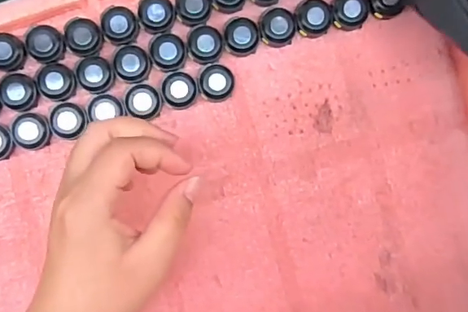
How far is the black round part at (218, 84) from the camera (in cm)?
37.1
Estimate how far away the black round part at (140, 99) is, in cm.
36.7
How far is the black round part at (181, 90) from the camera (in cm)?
36.9
